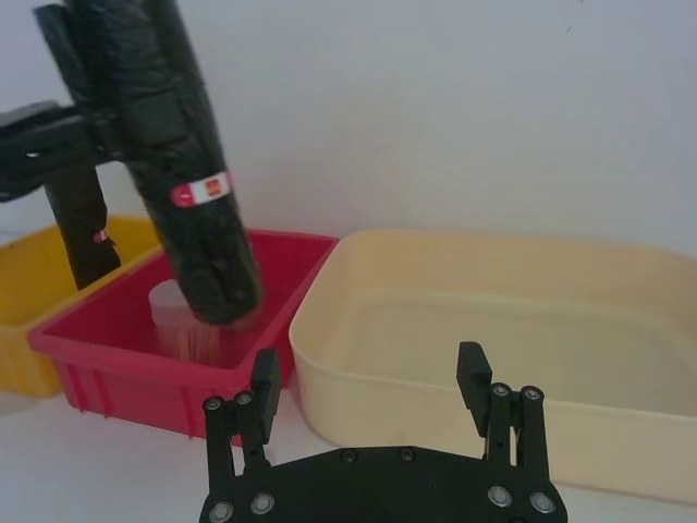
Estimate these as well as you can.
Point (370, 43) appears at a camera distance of 452mm.
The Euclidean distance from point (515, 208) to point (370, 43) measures 241mm.
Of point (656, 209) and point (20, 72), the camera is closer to point (656, 209).
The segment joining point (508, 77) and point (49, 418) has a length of 515mm.
